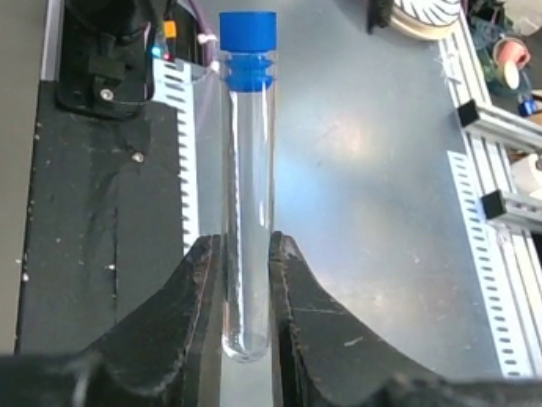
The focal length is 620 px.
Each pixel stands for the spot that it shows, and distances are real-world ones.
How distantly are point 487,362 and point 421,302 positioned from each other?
0.10m

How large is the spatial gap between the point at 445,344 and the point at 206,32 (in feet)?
1.22

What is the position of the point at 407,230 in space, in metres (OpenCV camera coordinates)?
(0.137, 0.026, 0.630)

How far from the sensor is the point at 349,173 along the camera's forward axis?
2.006 ft

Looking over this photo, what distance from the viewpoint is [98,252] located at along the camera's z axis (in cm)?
41.7

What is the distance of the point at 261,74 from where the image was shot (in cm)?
13.0

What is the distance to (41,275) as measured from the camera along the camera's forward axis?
38.9 centimetres

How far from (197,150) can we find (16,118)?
0.479ft

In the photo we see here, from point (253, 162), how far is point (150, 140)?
1.172 ft

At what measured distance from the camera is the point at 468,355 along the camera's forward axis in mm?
608

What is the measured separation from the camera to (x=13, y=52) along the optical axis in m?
0.44

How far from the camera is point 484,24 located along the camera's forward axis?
9.610 feet

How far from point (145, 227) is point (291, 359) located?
1.226 feet

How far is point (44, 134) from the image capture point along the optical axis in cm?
42.8

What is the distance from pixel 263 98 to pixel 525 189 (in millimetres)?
750

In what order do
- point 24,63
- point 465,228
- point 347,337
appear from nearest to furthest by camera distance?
1. point 347,337
2. point 24,63
3. point 465,228

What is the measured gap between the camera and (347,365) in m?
0.07

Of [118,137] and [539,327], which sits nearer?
[118,137]

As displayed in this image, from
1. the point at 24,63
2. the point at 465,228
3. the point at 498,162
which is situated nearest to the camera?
the point at 24,63

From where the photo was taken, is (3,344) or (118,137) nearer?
(3,344)

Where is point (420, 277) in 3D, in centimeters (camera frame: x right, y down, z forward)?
(14.5, 7.2, 61.2)

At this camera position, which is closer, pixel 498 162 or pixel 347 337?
pixel 347 337

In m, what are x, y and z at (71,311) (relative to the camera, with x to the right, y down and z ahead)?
(-0.128, 0.069, 0.391)
